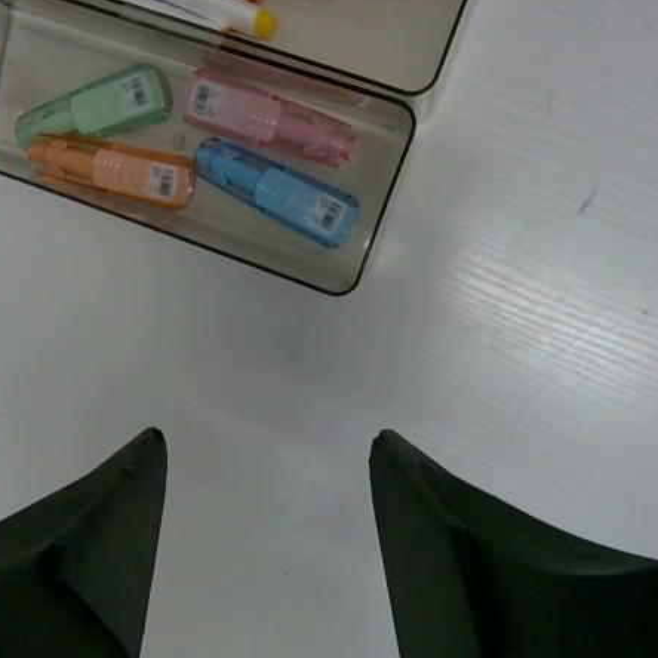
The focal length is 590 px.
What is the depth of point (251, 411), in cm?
31.7
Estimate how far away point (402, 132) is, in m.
0.272
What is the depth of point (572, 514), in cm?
29.0
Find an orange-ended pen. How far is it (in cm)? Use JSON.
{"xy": [154, 178], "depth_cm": 28.6}
